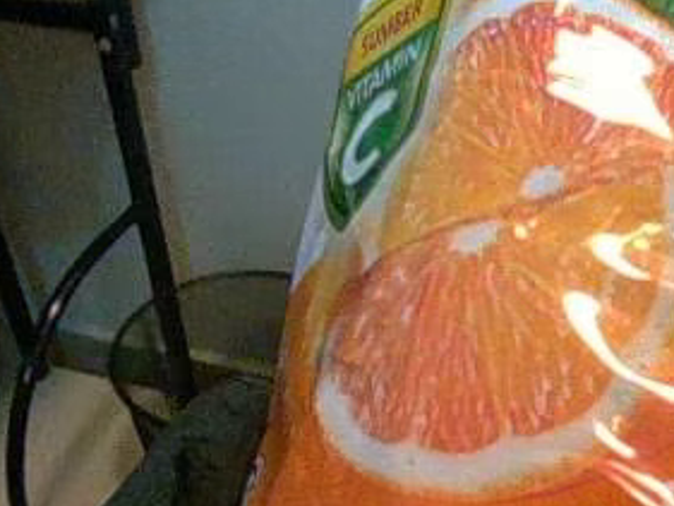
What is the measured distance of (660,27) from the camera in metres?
0.072

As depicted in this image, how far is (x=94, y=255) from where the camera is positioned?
0.921 meters

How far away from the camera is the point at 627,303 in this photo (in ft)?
0.203

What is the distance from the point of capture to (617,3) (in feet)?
0.239

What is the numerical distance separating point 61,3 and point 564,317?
885 mm

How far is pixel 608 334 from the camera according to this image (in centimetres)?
6.1

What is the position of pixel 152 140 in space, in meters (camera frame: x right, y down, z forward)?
(-0.179, -0.109, 1.018)

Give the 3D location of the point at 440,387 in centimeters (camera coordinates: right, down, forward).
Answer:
(0.7, 0.9, 6.3)

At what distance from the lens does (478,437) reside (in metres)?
0.060

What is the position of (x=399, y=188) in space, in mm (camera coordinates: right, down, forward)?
(5, -5, 72)

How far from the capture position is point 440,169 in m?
0.070

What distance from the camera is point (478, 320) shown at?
0.063 metres

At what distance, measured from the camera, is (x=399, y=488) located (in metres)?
0.061
